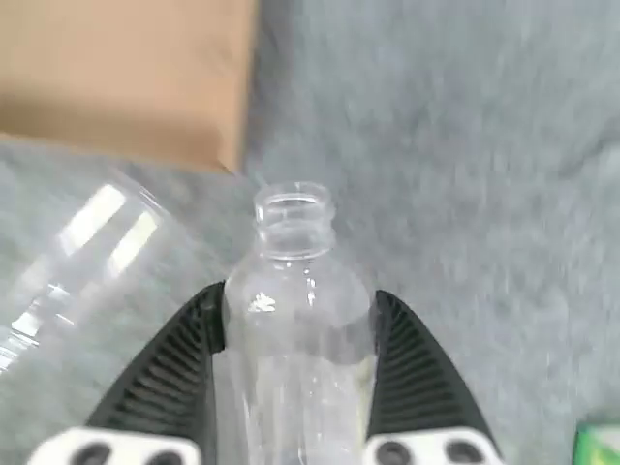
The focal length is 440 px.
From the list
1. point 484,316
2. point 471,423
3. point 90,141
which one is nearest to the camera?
point 471,423

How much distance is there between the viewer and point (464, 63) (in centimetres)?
26.6

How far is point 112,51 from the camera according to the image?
0.241m

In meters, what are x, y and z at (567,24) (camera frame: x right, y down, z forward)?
(0.158, -0.132, 0.277)

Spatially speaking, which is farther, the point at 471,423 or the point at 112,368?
the point at 112,368

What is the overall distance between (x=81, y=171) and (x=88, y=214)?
0.023m

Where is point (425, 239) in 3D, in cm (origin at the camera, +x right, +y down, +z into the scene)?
(6.7, 0.4, 27.3)

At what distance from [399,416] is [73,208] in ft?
0.709

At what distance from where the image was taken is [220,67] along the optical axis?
0.244 m

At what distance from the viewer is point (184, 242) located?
0.248 meters

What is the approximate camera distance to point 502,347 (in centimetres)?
29.1

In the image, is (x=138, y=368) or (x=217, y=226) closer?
(x=138, y=368)

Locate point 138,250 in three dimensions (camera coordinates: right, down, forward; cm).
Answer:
(-10.1, 1.0, 24.5)

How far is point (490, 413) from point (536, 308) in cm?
7.6

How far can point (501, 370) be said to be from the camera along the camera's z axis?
0.293m

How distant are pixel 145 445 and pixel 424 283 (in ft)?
0.732

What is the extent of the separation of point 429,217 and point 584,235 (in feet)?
0.368

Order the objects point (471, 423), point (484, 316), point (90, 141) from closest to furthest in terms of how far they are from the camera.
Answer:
point (471, 423) < point (90, 141) < point (484, 316)

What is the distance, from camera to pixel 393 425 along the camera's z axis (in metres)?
0.086

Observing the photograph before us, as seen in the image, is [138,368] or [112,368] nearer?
[138,368]

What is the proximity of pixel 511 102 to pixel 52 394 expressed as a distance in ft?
1.050

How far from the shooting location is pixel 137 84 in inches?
9.54

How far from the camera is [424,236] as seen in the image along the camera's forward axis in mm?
273
